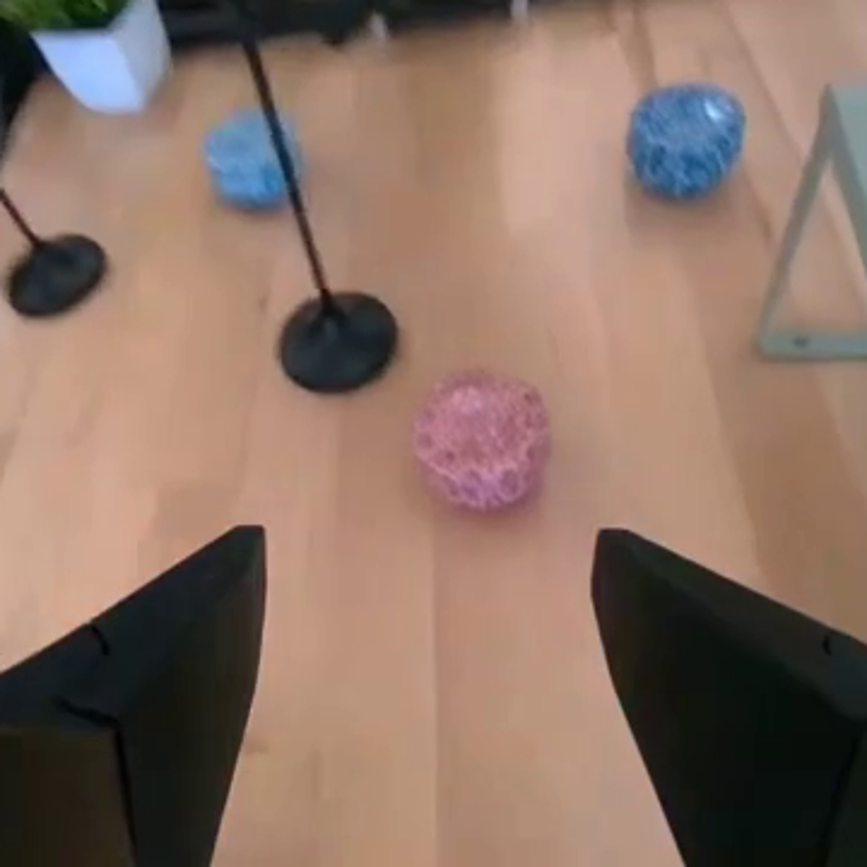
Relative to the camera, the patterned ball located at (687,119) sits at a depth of 0.431 m.
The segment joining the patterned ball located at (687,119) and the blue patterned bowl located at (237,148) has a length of 0.266 m.
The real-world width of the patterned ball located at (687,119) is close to 0.060 m.
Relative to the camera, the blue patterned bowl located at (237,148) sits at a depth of 0.490 m.
